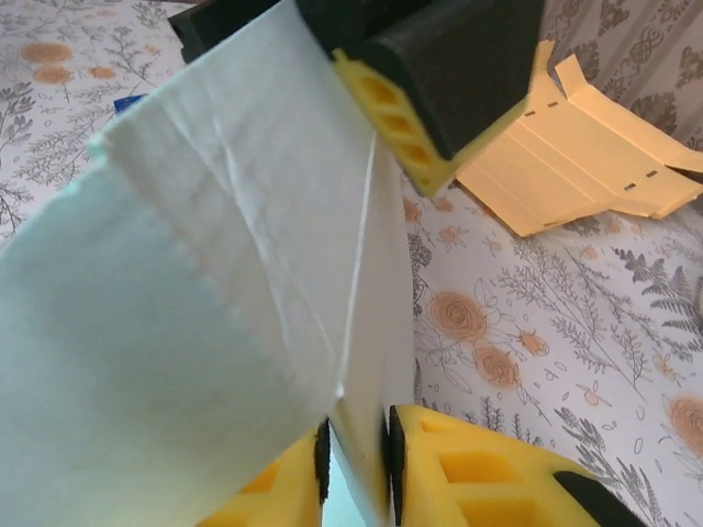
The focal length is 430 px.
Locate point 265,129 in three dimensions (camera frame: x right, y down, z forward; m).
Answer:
(-0.015, -0.022, 0.071)

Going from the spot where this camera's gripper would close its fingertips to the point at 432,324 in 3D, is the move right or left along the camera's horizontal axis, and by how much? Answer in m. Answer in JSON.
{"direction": "right", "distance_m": 0.050}

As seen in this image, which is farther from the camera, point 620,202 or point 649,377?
point 620,202

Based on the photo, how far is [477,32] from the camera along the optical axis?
0.322 ft

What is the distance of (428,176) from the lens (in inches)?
4.92

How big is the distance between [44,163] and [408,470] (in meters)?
0.343

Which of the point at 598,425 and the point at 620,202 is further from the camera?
the point at 620,202

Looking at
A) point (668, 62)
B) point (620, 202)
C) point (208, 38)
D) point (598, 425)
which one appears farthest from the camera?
point (668, 62)

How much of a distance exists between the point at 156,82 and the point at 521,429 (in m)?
0.417

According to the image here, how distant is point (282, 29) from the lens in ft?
0.286

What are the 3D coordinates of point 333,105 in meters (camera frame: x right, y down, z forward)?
(-0.005, -0.036, 0.098)

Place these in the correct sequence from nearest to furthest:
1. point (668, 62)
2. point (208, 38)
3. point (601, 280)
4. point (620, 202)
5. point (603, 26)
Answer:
point (208, 38)
point (601, 280)
point (620, 202)
point (668, 62)
point (603, 26)

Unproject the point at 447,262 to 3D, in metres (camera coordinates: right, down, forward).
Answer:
(0.070, 0.000, 0.326)

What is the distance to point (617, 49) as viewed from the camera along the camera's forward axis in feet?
1.916

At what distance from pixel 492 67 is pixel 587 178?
0.411 meters

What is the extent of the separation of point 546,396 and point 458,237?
0.448 ft

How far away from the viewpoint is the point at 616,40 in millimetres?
582

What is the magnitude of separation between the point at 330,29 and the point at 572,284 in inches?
12.35

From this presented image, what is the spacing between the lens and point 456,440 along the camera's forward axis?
72 mm

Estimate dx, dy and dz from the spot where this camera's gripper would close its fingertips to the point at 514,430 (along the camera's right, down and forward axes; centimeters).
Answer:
(9.1, 6.1, 15.3)

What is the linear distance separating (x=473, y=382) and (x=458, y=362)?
15 mm

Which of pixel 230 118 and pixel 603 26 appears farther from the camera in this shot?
pixel 603 26

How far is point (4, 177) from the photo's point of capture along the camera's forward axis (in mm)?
284

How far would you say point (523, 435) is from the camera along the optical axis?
245mm

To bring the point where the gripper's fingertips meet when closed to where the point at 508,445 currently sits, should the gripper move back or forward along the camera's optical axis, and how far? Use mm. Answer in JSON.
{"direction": "back", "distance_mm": 22}

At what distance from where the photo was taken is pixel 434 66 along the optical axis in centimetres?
9.3

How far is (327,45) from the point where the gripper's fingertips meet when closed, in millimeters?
86
